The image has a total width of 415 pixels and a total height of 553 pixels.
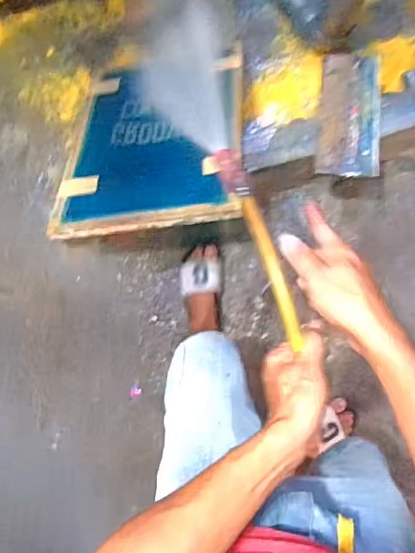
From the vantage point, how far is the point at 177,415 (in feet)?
2.564

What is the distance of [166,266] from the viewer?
1.323 metres

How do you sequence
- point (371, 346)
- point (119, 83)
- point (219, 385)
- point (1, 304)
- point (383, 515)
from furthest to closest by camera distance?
point (1, 304) → point (119, 83) → point (219, 385) → point (383, 515) → point (371, 346)

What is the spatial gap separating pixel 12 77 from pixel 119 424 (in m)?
0.965

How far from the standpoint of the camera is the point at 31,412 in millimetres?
1403

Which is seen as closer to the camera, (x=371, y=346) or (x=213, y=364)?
(x=371, y=346)

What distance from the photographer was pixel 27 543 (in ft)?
4.610

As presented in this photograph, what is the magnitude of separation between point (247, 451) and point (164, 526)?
0.321 feet

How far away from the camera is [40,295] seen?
4.512 ft

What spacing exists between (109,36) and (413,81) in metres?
0.819

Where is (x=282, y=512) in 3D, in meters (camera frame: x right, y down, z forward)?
(0.086, 0.272, 0.623)

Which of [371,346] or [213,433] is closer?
[371,346]

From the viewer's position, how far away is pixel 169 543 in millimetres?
434

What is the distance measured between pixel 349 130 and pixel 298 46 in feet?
1.364

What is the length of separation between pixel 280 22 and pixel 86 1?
0.518 m

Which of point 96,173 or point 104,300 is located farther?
point 104,300

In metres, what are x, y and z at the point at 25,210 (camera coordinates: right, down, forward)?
(-0.487, -0.178, 1.389)

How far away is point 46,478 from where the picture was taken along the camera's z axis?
55.32 inches

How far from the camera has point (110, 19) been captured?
1.401 m

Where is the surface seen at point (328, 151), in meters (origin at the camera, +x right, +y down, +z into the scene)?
(0.239, -0.249, 1.029)

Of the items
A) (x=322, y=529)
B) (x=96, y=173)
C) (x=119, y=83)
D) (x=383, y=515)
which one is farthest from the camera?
(x=119, y=83)

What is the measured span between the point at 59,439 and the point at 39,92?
2.997ft

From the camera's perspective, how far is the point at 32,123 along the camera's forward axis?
1.360 m
